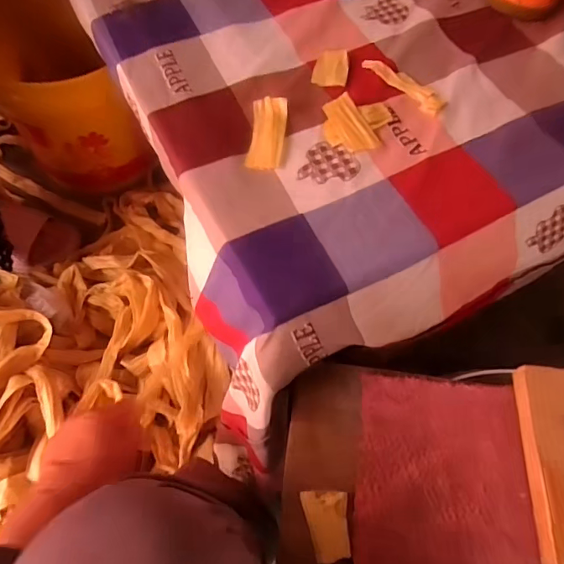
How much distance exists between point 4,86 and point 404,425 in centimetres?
77.8

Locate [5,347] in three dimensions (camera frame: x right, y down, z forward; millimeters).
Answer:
(-340, 81, 588)

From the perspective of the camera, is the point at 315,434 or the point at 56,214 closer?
the point at 315,434

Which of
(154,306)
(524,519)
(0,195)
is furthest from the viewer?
(0,195)

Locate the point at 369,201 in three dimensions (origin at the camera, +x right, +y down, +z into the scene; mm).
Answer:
(65, -60, 356)

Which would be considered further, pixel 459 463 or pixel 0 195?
pixel 0 195

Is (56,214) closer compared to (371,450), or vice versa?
(371,450)

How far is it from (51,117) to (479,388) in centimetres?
67.5

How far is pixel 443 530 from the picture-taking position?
0.33m

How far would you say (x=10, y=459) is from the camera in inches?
20.23

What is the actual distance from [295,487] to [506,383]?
18.7cm

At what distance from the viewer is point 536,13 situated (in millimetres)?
491

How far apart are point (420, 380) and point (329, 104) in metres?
0.23

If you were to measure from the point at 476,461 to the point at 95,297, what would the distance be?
54.1 cm

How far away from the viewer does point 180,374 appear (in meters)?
0.59

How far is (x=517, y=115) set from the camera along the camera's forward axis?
409 millimetres

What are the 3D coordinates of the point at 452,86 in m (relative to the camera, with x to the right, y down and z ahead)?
(0.152, -0.173, 0.425)

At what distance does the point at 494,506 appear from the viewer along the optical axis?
0.34 metres

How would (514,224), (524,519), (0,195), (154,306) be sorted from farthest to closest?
1. (0,195)
2. (154,306)
3. (514,224)
4. (524,519)

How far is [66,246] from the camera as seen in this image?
2.593 feet

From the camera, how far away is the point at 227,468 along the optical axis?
1.767 ft

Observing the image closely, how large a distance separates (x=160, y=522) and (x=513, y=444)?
0.888 feet

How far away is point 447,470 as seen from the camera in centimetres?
34.8
